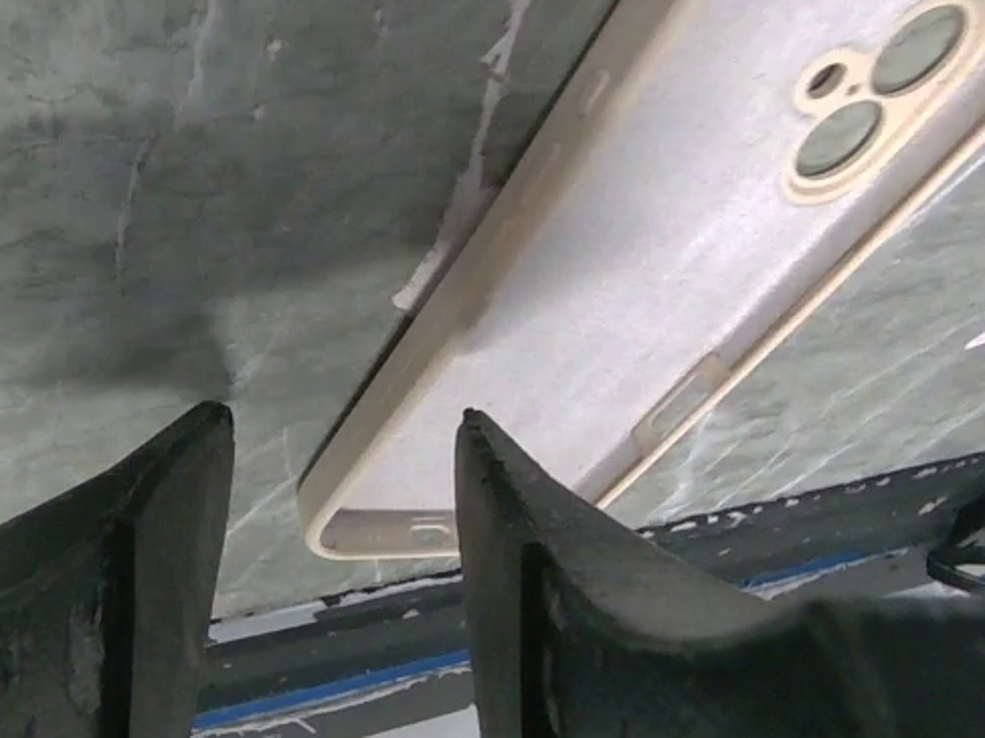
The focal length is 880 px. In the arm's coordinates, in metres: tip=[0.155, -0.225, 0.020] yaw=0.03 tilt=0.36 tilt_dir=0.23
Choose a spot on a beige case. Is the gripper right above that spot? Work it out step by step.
Beige case: pixel (668, 237)
Going straight down, the gripper lands at: (321, 368)
Error right in the picture ≈ 0.063 m
Error up in the picture ≈ 0.019 m
Picture right, in the arm's axes = (cos(yaw), sin(yaw)) = (cos(0.03), sin(0.03)) = (1.000, 0.030)
Picture up, in the arm's axes = (-sin(yaw), cos(yaw)) = (-0.030, 1.000)
Move = error right · picture right + error up · picture up = 0.063 · (1.000, 0.030) + 0.019 · (-0.030, 1.000) = (0.062, 0.021) m
Goal = tip + move = (0.155, -0.225) + (0.062, 0.021) = (0.217, -0.204) m
Distance to move = √(0.062² + 0.021²) = 0.065 m
Lined up (within 0.02 m)? 0.065 ≥ 0.02, so no
